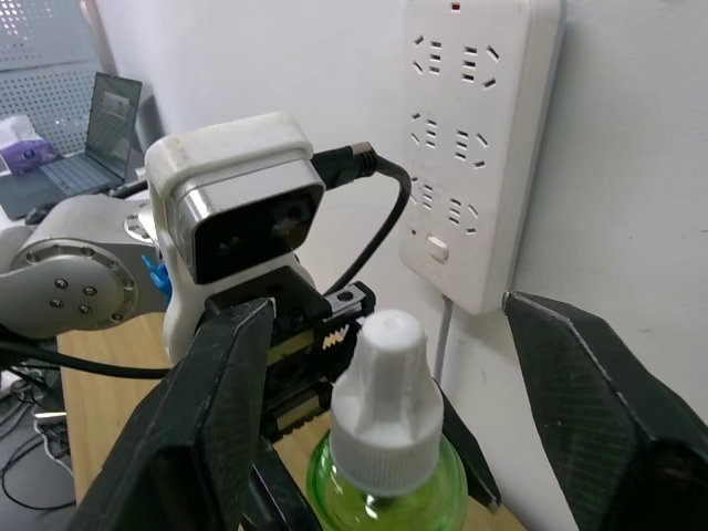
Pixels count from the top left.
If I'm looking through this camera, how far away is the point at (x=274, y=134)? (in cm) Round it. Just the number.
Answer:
13
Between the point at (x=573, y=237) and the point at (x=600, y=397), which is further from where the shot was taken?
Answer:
point at (x=573, y=237)
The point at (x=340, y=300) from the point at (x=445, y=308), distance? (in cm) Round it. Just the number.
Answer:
19
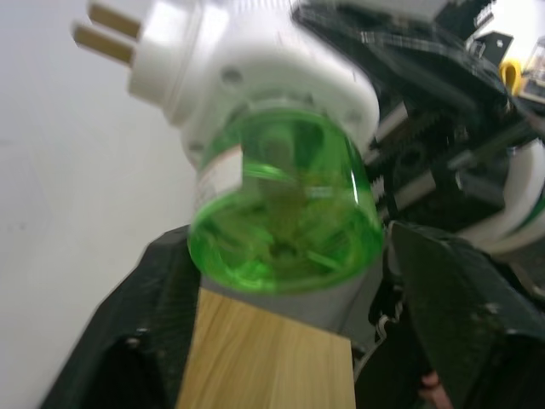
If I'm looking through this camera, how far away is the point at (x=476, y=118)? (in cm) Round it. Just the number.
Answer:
10
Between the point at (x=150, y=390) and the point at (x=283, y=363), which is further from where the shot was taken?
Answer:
point at (x=283, y=363)
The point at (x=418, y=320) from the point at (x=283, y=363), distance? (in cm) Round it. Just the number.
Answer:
39
